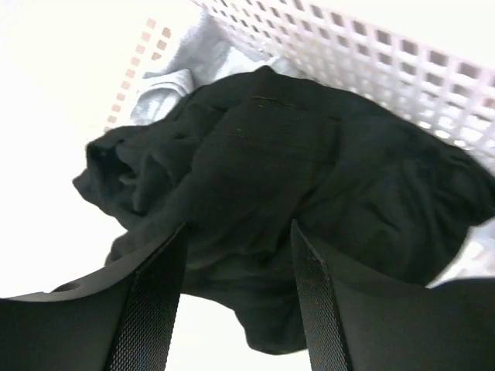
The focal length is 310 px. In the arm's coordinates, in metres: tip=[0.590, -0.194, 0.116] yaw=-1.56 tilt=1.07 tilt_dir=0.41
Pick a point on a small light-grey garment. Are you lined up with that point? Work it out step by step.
Small light-grey garment: at (203, 58)
Spot straight below the gripper: (238, 227)
Offset right in the image ≈ -0.058 m
Offset up in the image ≈ 0.119 m
Image right, in the arm's axes = (cos(yaw), sin(yaw)) = (cos(-1.56), sin(-1.56)) = (0.011, -1.000)
Image up, in the arm's axes = (-sin(yaw), cos(yaw)) = (1.000, 0.011)
Move = offset right · image right + offset up · image up = -0.058 · (0.011, -1.000) + 0.119 · (1.000, 0.011) = (0.118, 0.059) m
New position = tip + move = (0.590, -0.194) + (0.118, 0.059) = (0.708, -0.135) m
Length of the move = √(0.118² + 0.059²) = 0.132 m
Lined up (within 0.02 m)? 0.132 ≥ 0.02, so no
